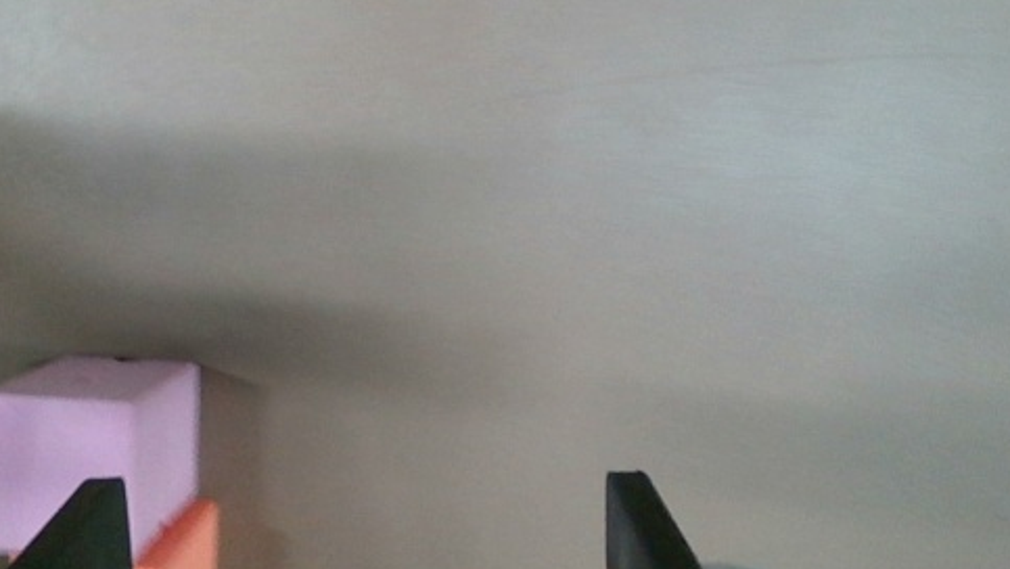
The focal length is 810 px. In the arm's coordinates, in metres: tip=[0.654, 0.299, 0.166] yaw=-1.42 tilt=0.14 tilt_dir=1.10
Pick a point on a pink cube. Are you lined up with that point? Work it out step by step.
Pink cube: pixel (72, 421)
Where the gripper would land: (440, 318)
Error right in the image ≈ -0.125 m
Error up in the image ≈ -0.024 m
Image right, in the arm's axes = (cos(yaw), sin(yaw)) = (cos(-1.42), sin(-1.42)) = (0.150, -0.989)
Image up, in the arm's axes = (-sin(yaw), cos(yaw)) = (0.989, 0.150)
Move = error right · image right + error up · image up = -0.125 · (0.150, -0.989) + (-0.024) · (0.989, 0.150) = (-0.042, 0.120) m
New position = tip + move = (0.654, 0.299) + (-0.042, 0.120) = (0.612, 0.419) m
Length of the move = √((-0.042)² + 0.120²) = 0.127 m
Lined up (within 0.02 m)? 0.127 ≥ 0.02, so no
